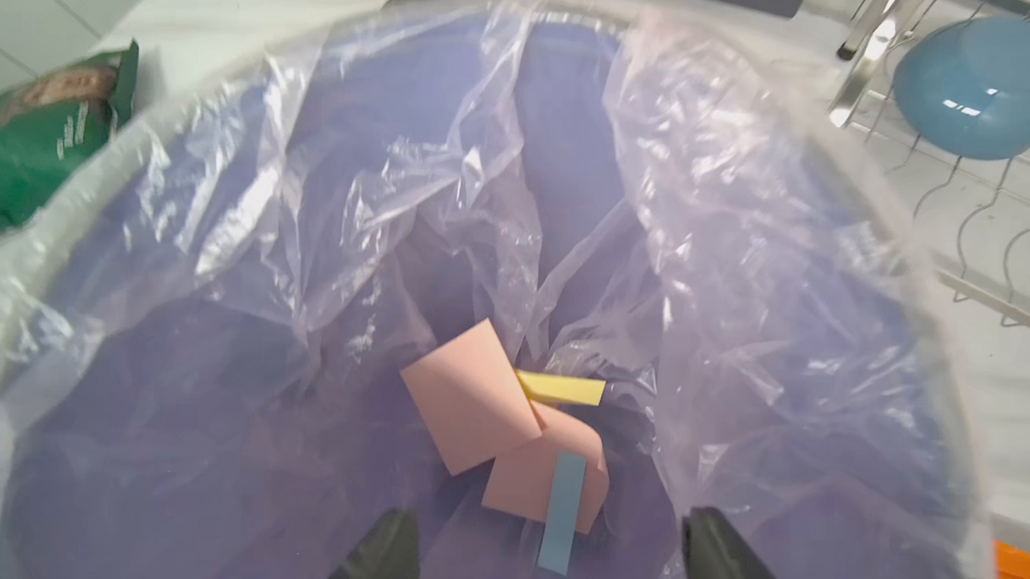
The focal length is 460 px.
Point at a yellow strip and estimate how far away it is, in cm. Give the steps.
Location: (565, 388)
Endpoints: (522, 386), (601, 395)
Size in the image = √((601 − 522)² + (395 − 386)²) = 80 px
Real size ≈ 5.0 cm
Distance = focal length × real size / size in the image = 460 × 5.0 / 80 = 28.8 cm
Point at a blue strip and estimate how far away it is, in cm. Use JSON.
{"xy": [563, 514], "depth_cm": 27.5}
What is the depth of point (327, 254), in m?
0.195
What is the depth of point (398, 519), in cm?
8.5
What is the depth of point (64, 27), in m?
0.571
